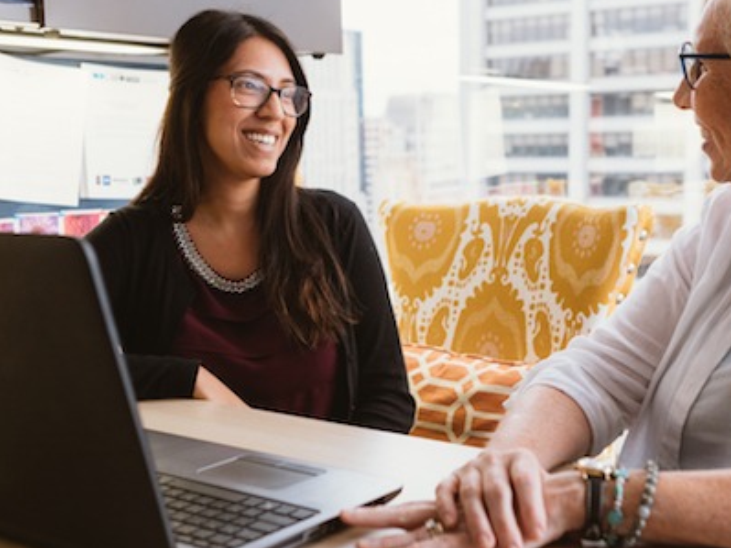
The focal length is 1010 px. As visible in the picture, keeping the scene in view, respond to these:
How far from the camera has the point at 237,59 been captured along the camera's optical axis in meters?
1.91

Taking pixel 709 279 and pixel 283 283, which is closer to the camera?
pixel 709 279

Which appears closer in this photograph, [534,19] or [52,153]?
[52,153]

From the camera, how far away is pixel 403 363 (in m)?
1.90

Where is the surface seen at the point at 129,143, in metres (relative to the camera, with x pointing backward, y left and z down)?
(-2.31, 0.53, -0.29)

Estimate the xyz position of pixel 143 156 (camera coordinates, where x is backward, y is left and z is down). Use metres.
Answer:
(-2.34, 0.51, -0.27)

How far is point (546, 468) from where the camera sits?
3.77 feet

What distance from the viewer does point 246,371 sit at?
5.80ft

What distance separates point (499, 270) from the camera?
2036mm

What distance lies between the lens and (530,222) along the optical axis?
2018 mm

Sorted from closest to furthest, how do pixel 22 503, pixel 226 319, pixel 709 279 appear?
pixel 22 503 → pixel 709 279 → pixel 226 319

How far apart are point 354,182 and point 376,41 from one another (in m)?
0.42

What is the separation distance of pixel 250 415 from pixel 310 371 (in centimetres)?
43

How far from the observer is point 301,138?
6.57ft

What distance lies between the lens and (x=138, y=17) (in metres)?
1.91

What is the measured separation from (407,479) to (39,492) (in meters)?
0.40

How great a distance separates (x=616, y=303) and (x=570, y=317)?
3.6 inches

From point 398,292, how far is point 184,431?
992mm

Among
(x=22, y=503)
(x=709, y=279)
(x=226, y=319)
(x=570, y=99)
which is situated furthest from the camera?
(x=570, y=99)

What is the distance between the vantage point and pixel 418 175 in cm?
294

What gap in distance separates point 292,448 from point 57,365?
50 centimetres

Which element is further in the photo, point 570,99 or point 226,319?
point 570,99

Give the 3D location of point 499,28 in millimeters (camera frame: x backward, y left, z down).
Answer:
(-2752, -368, -677)
